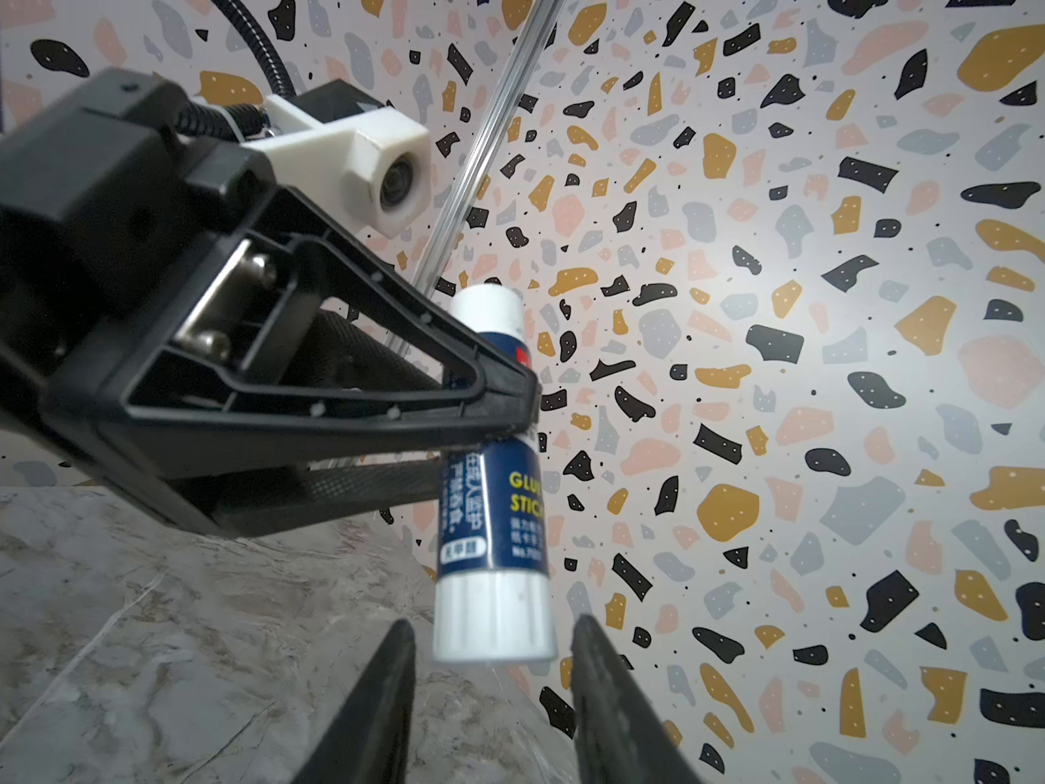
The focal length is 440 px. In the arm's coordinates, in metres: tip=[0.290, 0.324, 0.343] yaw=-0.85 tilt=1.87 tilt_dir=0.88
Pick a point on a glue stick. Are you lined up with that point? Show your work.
Glue stick: at (492, 517)
Where the gripper would land if lowered vertically: (490, 639)
Gap right in the image ≈ -0.011 m
Gap up in the image ≈ 0.003 m
Image right, in the arm's axes = (cos(yaw), sin(yaw)) = (cos(-0.85), sin(-0.85)) = (0.660, -0.751)
Image up, in the arm's axes = (-sin(yaw), cos(yaw)) = (0.751, 0.660)
Move = gap right × image right + gap up × image up = -0.011 × (0.660, -0.751) + 0.003 × (0.751, 0.660) = (-0.005, 0.010) m
Target = tip + move = (0.290, 0.324) + (-0.005, 0.010) = (0.285, 0.334) m
Distance to move = √((-0.005)² + 0.010²) = 0.011 m
Lined up (within 0.02 m)? 0.011 < 0.02, so yes
